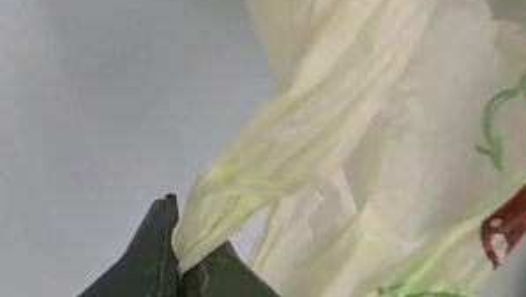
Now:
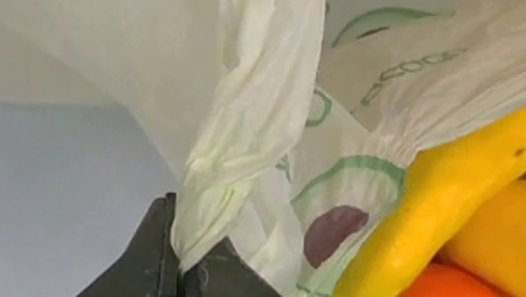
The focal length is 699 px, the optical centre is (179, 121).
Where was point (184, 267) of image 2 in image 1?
on the gripper
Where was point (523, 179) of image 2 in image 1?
out of view
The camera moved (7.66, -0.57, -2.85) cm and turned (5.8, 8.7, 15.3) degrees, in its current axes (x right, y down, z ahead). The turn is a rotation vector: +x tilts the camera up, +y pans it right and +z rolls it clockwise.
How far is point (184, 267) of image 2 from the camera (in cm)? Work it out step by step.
Match in image 1: it moves with the camera, so can't triangulate
Depth ≈ 10.8 cm
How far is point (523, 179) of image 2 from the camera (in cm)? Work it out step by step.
Match in image 1: out of view, so can't triangulate
Depth ≈ 30.3 cm
